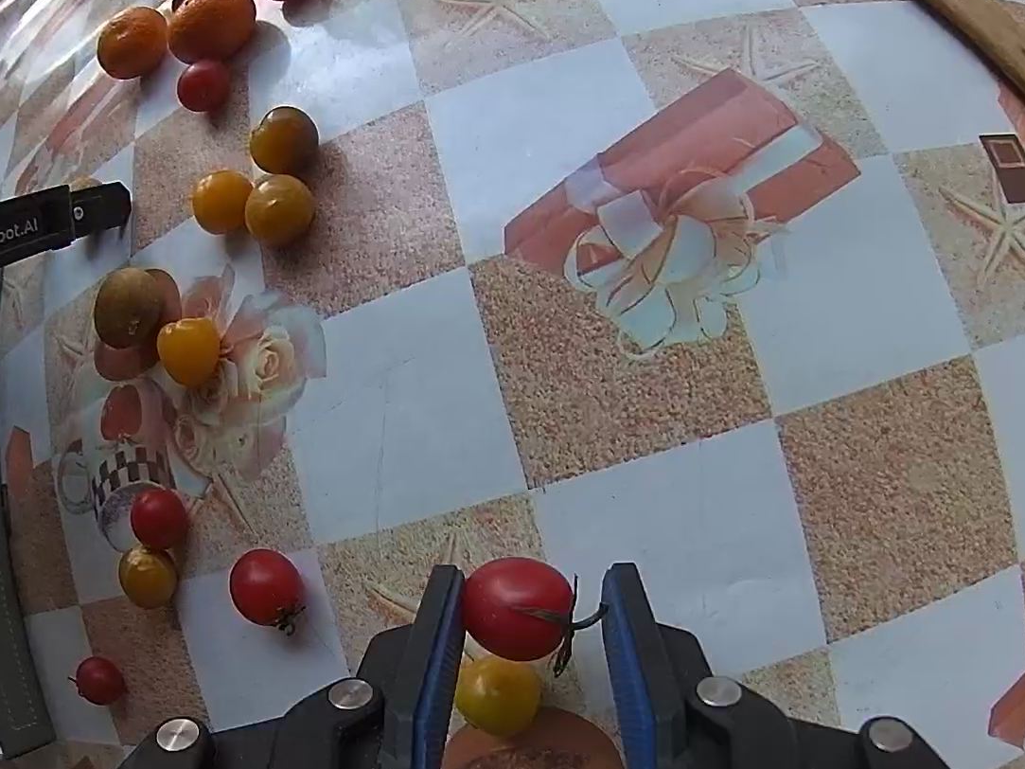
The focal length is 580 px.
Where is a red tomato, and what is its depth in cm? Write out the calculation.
Position in the image: (500, 596)
Opposite edges: (517, 558), (517, 660)
Size in the image = 660 - 558 = 102 px
Real size: about 2.1 cm
Depth = focal length * real size / size in the image = 580 * 2.1 / 102 = 11.9 cm
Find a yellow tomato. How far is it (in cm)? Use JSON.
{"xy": [185, 344], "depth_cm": 15.6}
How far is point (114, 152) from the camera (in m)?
0.191
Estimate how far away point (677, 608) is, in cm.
14.1
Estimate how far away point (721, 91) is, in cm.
14.5
